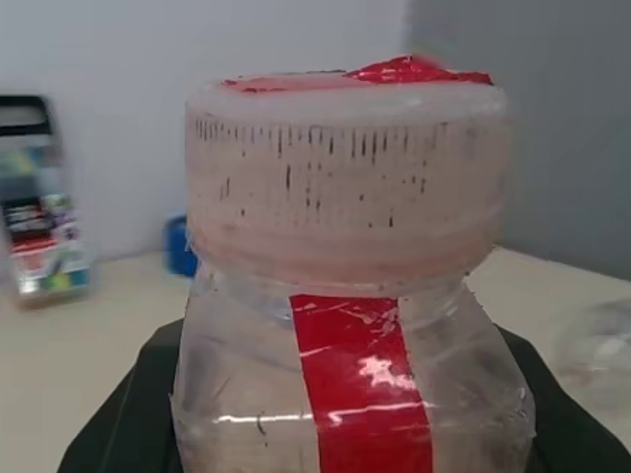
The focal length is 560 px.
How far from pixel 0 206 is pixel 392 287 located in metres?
0.508

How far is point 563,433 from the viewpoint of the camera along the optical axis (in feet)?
0.211

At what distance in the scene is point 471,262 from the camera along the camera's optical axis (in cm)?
6.6

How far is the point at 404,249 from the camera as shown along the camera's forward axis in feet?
0.202

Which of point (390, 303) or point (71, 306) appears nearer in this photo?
point (390, 303)

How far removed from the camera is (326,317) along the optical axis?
0.063 metres

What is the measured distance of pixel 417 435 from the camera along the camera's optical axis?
0.184ft

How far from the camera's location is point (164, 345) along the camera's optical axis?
0.243 feet

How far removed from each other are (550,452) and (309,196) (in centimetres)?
3.9

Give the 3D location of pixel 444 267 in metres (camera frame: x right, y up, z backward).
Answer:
(0.014, -0.004, -0.064)

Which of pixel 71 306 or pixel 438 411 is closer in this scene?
pixel 438 411

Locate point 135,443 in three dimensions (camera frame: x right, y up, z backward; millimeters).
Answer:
(-20, -23, -60)

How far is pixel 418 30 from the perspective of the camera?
87.8 centimetres

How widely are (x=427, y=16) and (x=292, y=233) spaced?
882 millimetres

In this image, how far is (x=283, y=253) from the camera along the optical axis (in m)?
0.062

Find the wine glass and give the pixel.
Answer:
[620, 348]

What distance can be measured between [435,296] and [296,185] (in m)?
0.021

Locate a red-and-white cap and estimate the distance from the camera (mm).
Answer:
[350,147], 58 mm
